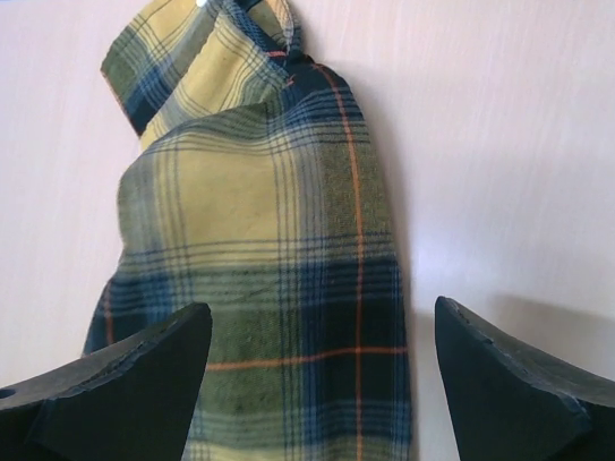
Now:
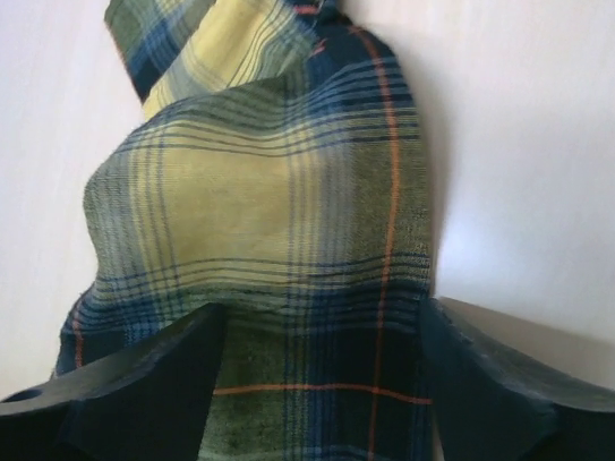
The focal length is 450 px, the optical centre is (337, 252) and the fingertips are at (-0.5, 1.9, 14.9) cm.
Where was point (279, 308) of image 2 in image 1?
[272, 284]
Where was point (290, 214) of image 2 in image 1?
[277, 197]
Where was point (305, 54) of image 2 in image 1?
[279, 87]
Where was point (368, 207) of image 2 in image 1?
[336, 190]
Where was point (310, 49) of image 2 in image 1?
[283, 82]
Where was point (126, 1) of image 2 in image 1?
[121, 53]
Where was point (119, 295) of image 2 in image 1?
[141, 268]
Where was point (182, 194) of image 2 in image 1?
[193, 183]
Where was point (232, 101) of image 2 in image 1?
[227, 119]
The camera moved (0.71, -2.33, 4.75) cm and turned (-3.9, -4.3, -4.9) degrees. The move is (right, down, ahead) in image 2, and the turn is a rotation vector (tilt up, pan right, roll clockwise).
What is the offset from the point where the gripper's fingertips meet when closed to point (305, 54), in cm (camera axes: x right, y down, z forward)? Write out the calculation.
In image 1: (279, 87)
Lens distortion: small
Without the rotation = (279, 87) rotated by (3.9, 4.3, 4.9) degrees = (328, 49)
Parallax in x = 328 - 305 = 23 px
Pixels from centre = 328 - 337 = -9 px
Depth = (focal length * move right - pixels from centre * move ahead) / parallax = (450 * 0.71 - (-9) * 4.75) / 23 = (319.5 - (-42.75)) / 23 = 362.25 / 23 = 15.8 cm
Right of the camera = (x - centre x) * depth / focal length = (305 - 337) * 15.8 / 450 = -1.1 cm
Down from the camera = (y - centre y) * depth / focal length = (54 - 252) * 15.8 / 450 = -7.0 cm
Offset = (right, down, depth) - fingertips = (-1.1, -7.0, 15.8) - (-0.5, 1.9, 14.9) = (-0.6, -8.9, 0.9) cm
Between the fingers? no
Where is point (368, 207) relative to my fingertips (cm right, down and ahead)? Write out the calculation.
In image 1: (336, 190)
Lens distortion: small
Without the rotation = (336, 190) rotated by (3.9, 4.3, 4.9) degrees = (377, 160)
Parallax in y = 160 - 207 = -47 px
Pixels from centre = 160 - 252 = -92 px
Depth = (focal length * move down - pixels from centre * move ahead) / parallax = (450 * (-2.33) - (-92) * 4.75) / (-47) = (-1048.5 - (-437)) / (-47) = -611.5 / (-47) = 13.0 cm
Right of the camera = (x - centre x) * depth / focal length = (368 - 337) * 13.0 / 450 = 0.9 cm
Down from the camera = (y - centre y) * depth / focal length = (207 - 252) * 13.0 / 450 = -1.3 cm
Offset = (right, down, depth) - fingertips = (0.9, -1.3, 13.0) - (-0.5, 1.9, 14.9) = (1.4, -3.2, -1.9) cm
Between the fingers? no
